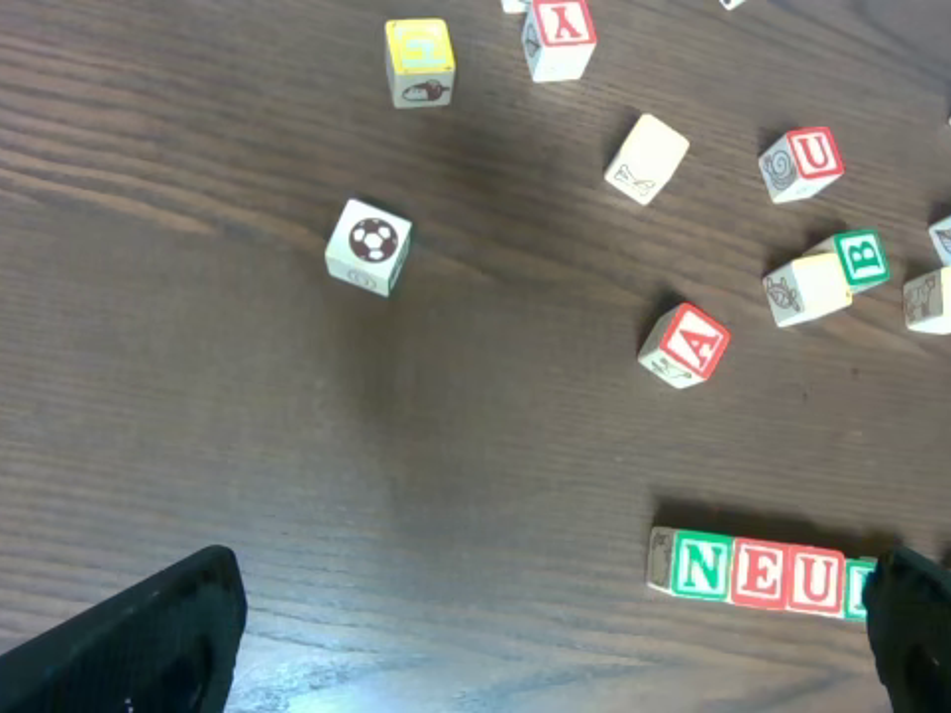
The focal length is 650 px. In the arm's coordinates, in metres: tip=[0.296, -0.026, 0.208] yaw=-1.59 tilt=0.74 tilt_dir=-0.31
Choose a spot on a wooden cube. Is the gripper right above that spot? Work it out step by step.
Wooden cube: pixel (419, 46)
Spot straight below the gripper: (427, 537)
Gap right in the image: about -0.020 m
Gap up in the image: about 0.233 m
Image right, in the arm's axes = (cos(yaw), sin(yaw)) = (cos(-1.59), sin(-1.59)) = (-0.019, -1.000)
Image up, in the arm's axes = (-sin(yaw), cos(yaw)) = (1.000, -0.019)
Move = gap right * image right + gap up * image up = -0.020 * (-0.019, -1.000) + 0.233 * (1.000, -0.019) = (0.233, 0.016) m
New position = tip + move = (0.296, -0.026) + (0.233, 0.016) = (0.529, -0.010) m
Length of the move = sqrt(0.233^2 + 0.016^2) = 0.234 m
Lined up (within 0.02 m)? 0.234 >= 0.02, so no
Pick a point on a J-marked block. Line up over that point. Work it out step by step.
J-marked block: pixel (367, 250)
Spot straight below the gripper: (427, 537)
Gap right in the image: about -0.036 m
Gap up in the image: about 0.124 m
Image right, in the arm's axes = (cos(yaw), sin(yaw)) = (cos(-1.59), sin(-1.59)) = (-0.019, -1.000)
Image up, in the arm's axes = (-sin(yaw), cos(yaw)) = (1.000, -0.019)
Move = gap right * image right + gap up * image up = -0.036 * (-0.019, -1.000) + 0.124 * (1.000, -0.019) = (0.125, 0.034) m
New position = tip + move = (0.296, -0.026) + (0.125, 0.034) = (0.421, 0.008) m
Length of the move = sqrt(0.125^2 + 0.034^2) = 0.130 m
Lined up before the move (within 0.02 m)? 0.130 >= 0.02, so no
